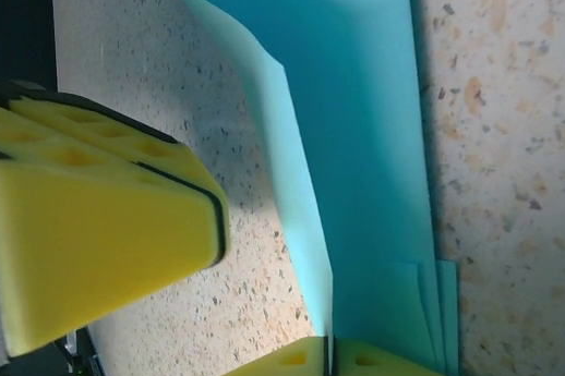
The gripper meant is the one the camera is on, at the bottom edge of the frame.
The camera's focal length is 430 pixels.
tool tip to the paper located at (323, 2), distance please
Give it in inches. 3.1 inches
